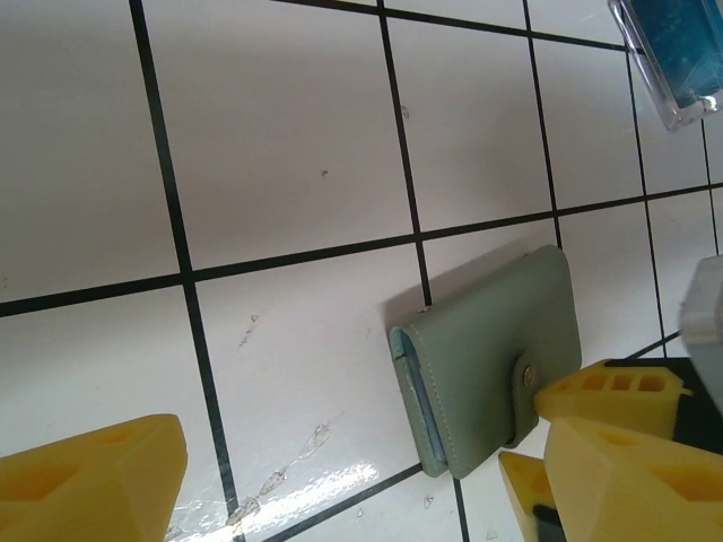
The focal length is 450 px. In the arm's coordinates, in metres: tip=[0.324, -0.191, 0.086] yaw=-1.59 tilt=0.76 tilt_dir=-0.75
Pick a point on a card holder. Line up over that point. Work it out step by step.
Card holder: pixel (493, 357)
Spot straight below the gripper: (248, 382)
Gap right in the image ≈ 0.106 m
Gap up in the image ≈ 0.005 m
Image right, in the arm's axes = (cos(yaw), sin(yaw)) = (cos(-1.59), sin(-1.59)) = (-0.019, -1.000)
Image up, in the arm's axes = (-sin(yaw), cos(yaw)) = (1.000, -0.019)
Move = gap right × image right + gap up × image up = 0.106 × (-0.019, -1.000) + 0.005 × (1.000, -0.019) = (0.003, -0.106) m
Target = tip + move = (0.324, -0.191) + (0.003, -0.106) = (0.327, -0.297) m
Distance to move = √(0.003² + (-0.106)²) = 0.106 m
Lined up to begin with (within 0.02 m)? 0.106 ≥ 0.02, so no
